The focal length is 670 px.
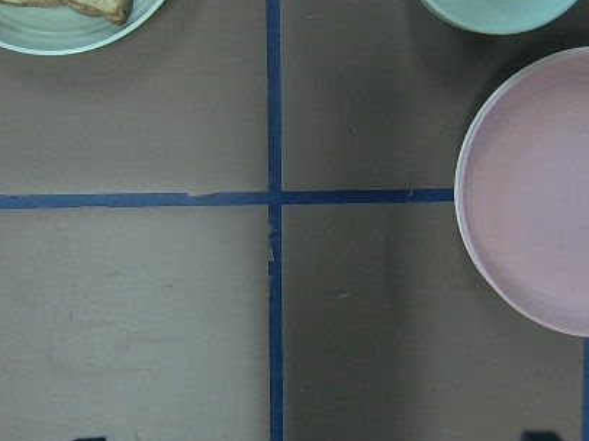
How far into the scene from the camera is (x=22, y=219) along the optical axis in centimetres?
48.7

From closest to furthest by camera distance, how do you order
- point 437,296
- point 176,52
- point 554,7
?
1. point 554,7
2. point 176,52
3. point 437,296

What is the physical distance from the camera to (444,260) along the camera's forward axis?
1.694 feet

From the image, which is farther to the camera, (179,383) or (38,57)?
(179,383)

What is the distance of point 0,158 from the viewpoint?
1.581 feet

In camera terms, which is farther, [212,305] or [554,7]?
[212,305]

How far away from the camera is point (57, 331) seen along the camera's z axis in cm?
49.7

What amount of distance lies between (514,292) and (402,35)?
0.205 m

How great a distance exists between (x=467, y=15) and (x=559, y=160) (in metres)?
0.130

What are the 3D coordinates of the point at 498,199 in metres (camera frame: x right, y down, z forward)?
(0.150, -0.016, 0.506)

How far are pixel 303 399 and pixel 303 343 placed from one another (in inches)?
1.73

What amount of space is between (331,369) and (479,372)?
114 millimetres

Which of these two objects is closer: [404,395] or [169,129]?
[169,129]

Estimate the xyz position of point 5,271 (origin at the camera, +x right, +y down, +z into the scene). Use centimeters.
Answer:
(-21.5, 3.8, 49.0)

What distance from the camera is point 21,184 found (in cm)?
48.5

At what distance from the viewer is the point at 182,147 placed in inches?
19.36

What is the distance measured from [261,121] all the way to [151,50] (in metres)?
0.095

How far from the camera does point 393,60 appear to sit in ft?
1.636

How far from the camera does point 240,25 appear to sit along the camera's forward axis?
487mm

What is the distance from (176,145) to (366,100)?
0.473 feet

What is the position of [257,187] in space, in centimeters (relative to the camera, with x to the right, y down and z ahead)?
(-2.8, -2.4, 49.9)

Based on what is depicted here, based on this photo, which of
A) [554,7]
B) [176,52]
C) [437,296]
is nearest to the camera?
[554,7]

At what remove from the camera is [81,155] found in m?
0.486
